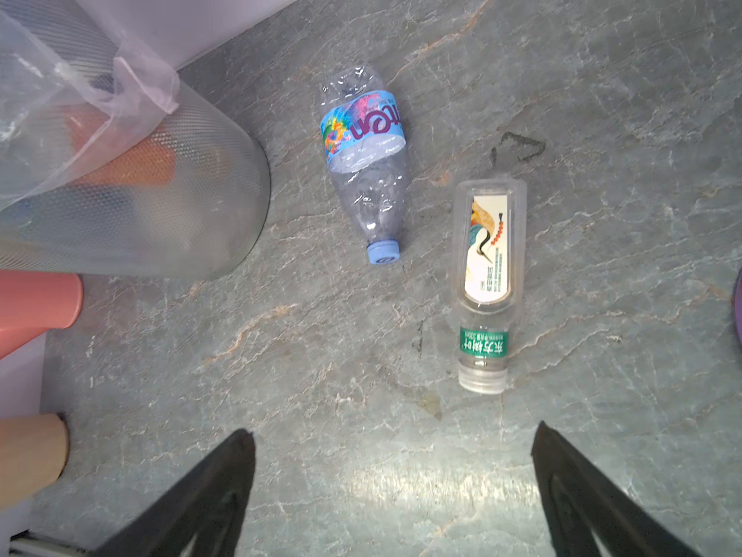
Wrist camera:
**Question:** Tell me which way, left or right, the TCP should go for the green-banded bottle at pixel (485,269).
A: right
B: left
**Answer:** A

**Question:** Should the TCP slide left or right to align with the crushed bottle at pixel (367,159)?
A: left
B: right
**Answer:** A

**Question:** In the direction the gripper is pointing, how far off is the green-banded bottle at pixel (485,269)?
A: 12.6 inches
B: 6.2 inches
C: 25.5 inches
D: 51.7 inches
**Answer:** B

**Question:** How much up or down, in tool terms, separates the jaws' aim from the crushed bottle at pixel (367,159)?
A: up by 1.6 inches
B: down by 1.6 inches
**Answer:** A

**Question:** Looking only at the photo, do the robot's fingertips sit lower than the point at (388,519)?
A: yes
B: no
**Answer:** B

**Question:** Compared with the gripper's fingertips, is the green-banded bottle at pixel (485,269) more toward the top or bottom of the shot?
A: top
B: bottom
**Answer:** A

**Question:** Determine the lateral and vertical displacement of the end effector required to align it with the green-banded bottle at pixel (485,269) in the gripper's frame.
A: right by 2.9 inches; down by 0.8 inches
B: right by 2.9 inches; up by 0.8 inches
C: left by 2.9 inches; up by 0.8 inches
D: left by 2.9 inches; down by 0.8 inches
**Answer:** A

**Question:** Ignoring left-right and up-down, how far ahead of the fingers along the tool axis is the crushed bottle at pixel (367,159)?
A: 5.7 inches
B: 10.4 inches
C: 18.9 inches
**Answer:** B

